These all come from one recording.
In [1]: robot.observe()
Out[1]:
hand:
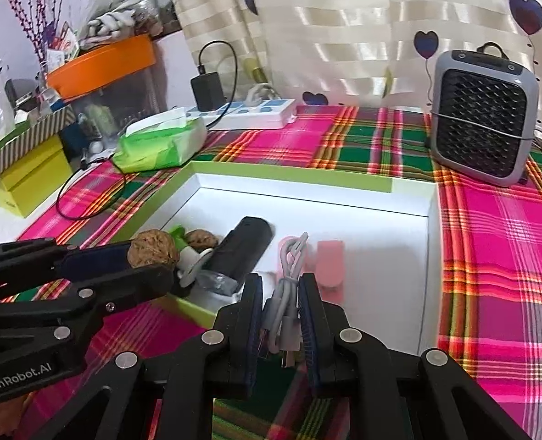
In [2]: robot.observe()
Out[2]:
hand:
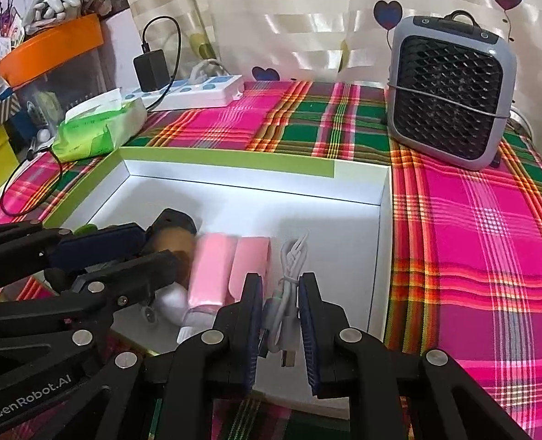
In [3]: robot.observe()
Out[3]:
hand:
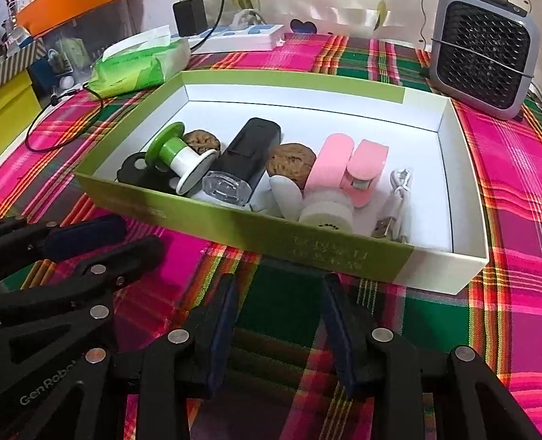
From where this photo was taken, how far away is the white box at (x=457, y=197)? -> Around 5.6 inches
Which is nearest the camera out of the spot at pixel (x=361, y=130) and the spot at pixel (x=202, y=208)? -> The spot at pixel (x=202, y=208)
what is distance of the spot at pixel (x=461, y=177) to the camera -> Around 5.4 inches
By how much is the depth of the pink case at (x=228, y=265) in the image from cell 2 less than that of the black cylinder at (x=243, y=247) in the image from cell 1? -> 2.2 inches
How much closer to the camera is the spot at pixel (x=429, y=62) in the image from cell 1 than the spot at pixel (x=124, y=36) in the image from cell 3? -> 4.9 inches
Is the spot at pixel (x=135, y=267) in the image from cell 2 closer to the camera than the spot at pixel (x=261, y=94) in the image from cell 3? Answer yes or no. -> Yes
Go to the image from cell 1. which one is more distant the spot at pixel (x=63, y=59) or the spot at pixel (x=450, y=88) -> The spot at pixel (x=63, y=59)
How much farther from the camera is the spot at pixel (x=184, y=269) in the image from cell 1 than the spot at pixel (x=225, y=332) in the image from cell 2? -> 4.0 inches
